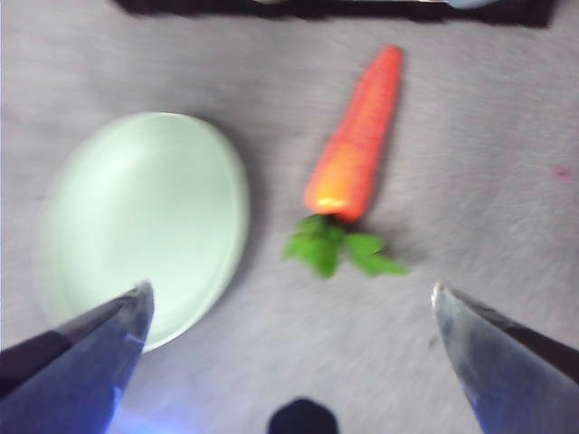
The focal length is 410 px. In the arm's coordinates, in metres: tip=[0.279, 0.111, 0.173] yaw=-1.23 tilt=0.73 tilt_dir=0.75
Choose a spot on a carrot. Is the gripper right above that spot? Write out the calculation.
Carrot: pixel (338, 192)
Going straight down, the gripper lands at: (372, 318)
Gap right in the picture: about -0.012 m
Gap up in the picture: about 0.079 m
Picture right, in the arm's axes = (cos(yaw), sin(yaw)) = (cos(-1.23), sin(-1.23)) = (0.334, -0.942)
Picture up, in the arm's axes = (-sin(yaw), cos(yaw)) = (0.942, 0.334)
Move = gap right * picture right + gap up * picture up = -0.012 * (0.334, -0.942) + 0.079 * (0.942, 0.334) = (0.070, 0.038) m
Target = tip + move = (0.279, 0.111) + (0.070, 0.038) = (0.349, 0.149) m
Distance to move = sqrt(0.070^2 + 0.038^2) = 0.080 m
Lined up (within 0.02 m)? 0.080 >= 0.02, so no
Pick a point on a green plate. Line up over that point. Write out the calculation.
Green plate: pixel (149, 203)
Going straight down, the gripper lands at: (372, 318)
Gap right in the picture: about -0.193 m
Gap up in the picture: about 0.099 m
Picture right, in the arm's axes = (cos(yaw), sin(yaw)) = (cos(-1.23), sin(-1.23)) = (0.334, -0.942)
Picture up, in the arm's axes = (-sin(yaw), cos(yaw)) = (0.942, 0.334)
Move = gap right * picture right + gap up * picture up = -0.193 * (0.334, -0.942) + 0.099 * (0.942, 0.334) = (0.029, 0.215) m
Target = tip + move = (0.279, 0.111) + (0.029, 0.215) = (0.308, 0.326) m
Distance to move = sqrt(0.029^2 + 0.215^2) = 0.217 m
Lined up before moving (within 0.02 m)? 0.217 >= 0.02, so no
